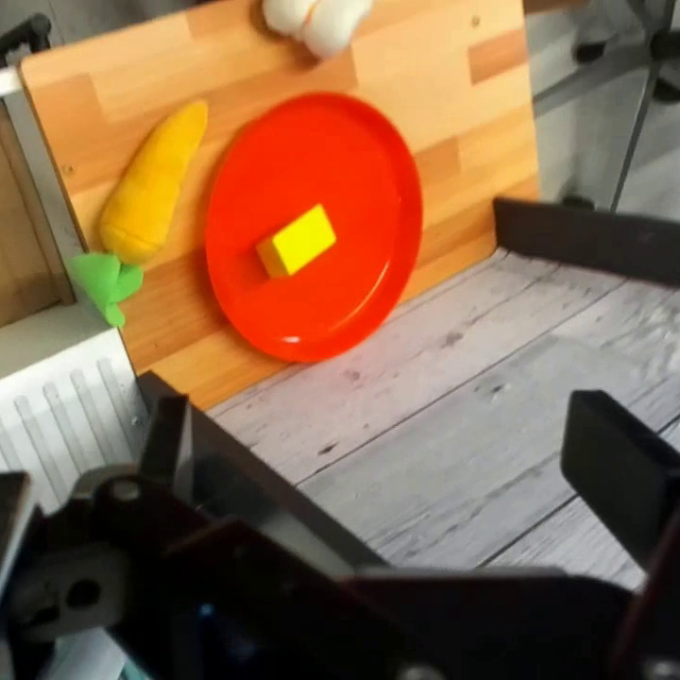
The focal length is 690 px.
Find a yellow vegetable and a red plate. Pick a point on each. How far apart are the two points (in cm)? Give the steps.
Yellow vegetable: pixel (152, 189), depth ~ 39.7 cm
Red plate: pixel (363, 161), depth ~ 48.8 cm
Difference in the image plane ~ 13.9 cm
Depth difference = 48.8 - 39.7 = 9.1 cm
Straight-line distance = sqrt(difference in the image plane**2 + depth difference**2) = sqrt(13.9**2 + 9.1**2) = 16.6 cm
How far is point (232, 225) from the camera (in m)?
0.447
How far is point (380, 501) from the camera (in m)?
0.361
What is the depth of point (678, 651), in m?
0.072
